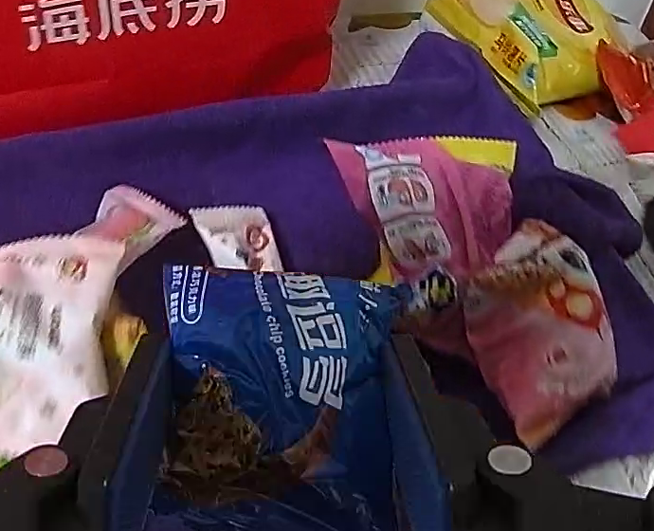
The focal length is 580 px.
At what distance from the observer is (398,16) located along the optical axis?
43.2cm

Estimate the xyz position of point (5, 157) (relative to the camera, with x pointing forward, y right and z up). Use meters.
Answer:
(0.245, -0.153, 0.049)

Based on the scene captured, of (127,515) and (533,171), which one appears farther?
(533,171)

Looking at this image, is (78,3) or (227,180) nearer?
(78,3)

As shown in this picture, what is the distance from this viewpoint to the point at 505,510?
0.07 m

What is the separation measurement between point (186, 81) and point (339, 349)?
211mm

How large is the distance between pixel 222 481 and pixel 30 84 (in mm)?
226

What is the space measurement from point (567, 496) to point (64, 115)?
27.7 centimetres

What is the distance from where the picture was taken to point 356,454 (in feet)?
0.36

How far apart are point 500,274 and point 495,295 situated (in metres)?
0.01

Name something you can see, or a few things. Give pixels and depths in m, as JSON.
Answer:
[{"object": "glossy blue cookie packet", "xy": [285, 379], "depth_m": 0.110}]

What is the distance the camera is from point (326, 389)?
0.362 ft

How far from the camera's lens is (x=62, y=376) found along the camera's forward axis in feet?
0.51

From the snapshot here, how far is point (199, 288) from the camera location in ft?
0.39

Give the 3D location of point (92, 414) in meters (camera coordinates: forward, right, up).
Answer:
(0.087, -0.037, -0.025)

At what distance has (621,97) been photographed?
36.0cm

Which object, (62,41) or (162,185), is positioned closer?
(62,41)

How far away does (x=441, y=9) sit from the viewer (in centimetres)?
37.3
